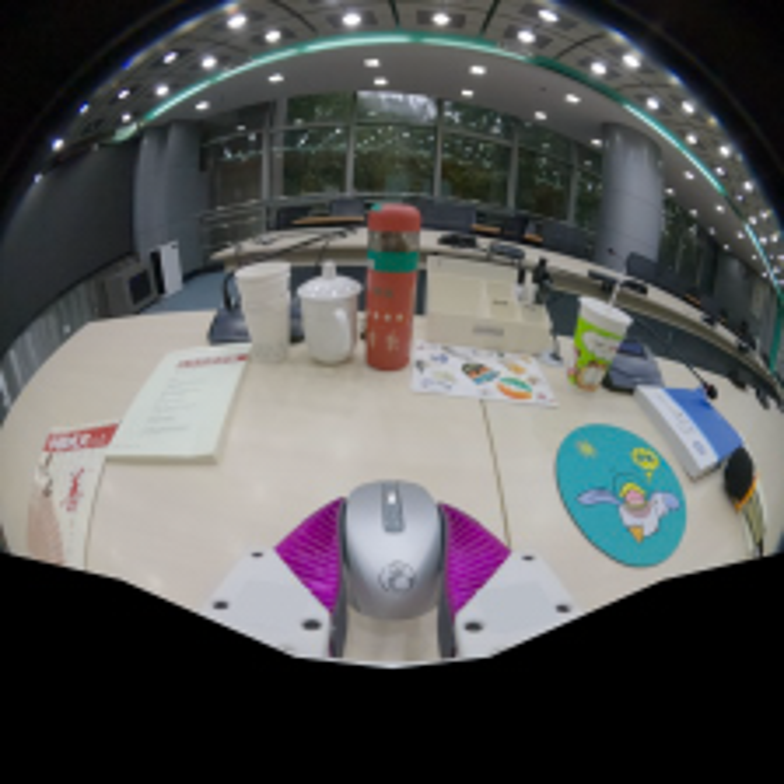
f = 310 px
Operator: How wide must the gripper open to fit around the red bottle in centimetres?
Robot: 5.7cm wide.
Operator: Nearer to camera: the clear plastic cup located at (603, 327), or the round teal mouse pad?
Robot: Going with the round teal mouse pad.
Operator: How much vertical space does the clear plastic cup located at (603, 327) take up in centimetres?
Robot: It stands 13.3cm high.
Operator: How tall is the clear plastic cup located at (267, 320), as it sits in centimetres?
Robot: Its top is 9.9cm up.
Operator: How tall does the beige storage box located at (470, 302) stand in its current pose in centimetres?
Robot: I'd say 10.8cm.
